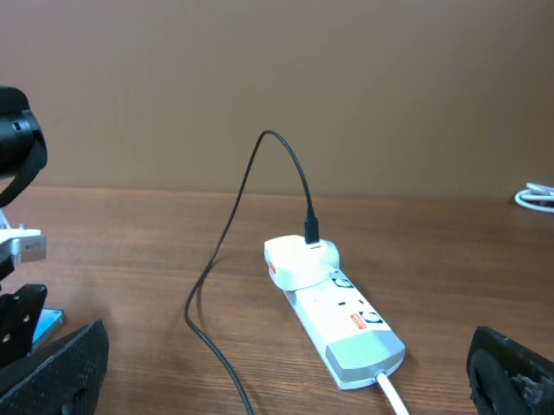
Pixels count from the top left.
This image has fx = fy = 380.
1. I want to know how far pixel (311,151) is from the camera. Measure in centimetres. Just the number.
61.7
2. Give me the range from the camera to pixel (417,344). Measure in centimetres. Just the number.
33.6
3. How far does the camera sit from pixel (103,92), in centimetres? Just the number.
61.6
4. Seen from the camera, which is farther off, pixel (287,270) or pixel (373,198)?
pixel (373,198)
